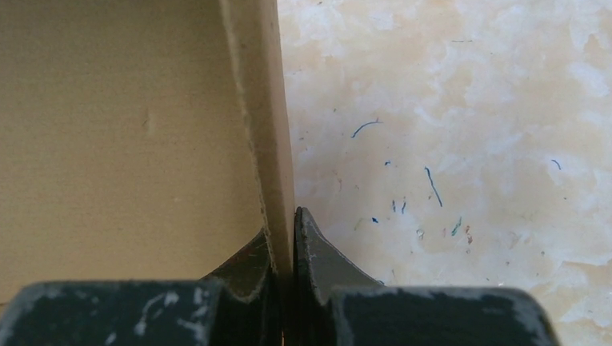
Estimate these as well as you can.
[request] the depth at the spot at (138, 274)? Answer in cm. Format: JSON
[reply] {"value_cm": 17.5}
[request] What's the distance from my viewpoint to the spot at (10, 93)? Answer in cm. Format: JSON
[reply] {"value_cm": 12.6}
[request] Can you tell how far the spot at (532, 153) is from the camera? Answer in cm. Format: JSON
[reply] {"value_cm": 19.4}
